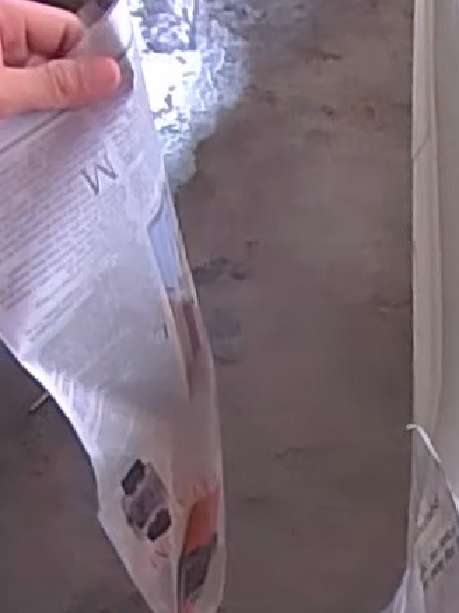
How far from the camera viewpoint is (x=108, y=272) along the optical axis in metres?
0.476

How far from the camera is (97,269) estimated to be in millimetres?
469

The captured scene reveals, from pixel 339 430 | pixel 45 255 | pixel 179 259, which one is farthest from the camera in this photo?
pixel 339 430

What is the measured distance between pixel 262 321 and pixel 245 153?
1.549ft

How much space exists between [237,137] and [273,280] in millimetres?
439

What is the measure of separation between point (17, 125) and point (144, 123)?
6.2 centimetres

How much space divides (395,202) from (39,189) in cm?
151.1

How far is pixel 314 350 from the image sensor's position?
5.718 feet

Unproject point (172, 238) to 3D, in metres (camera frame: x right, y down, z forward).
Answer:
(-0.032, -0.038, 0.525)

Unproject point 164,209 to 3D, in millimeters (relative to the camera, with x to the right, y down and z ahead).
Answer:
(-35, -53, 512)

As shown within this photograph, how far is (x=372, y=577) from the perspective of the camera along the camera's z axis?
1.431 meters

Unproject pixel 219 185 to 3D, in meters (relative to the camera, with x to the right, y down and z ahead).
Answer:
(-0.021, -0.259, 2.007)

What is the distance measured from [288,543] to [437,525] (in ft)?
2.062

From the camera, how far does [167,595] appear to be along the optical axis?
0.655 meters

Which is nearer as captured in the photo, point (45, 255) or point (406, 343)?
point (45, 255)

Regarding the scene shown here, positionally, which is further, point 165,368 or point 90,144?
point 165,368

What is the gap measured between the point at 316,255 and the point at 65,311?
142.3cm

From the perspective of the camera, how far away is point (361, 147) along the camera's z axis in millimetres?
2073

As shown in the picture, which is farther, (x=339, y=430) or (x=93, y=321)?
(x=339, y=430)

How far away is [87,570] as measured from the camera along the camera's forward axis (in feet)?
4.773

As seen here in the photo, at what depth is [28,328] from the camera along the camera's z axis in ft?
1.465

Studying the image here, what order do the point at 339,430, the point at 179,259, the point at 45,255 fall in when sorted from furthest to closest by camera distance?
1. the point at 339,430
2. the point at 179,259
3. the point at 45,255

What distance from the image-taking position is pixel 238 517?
4.966 feet
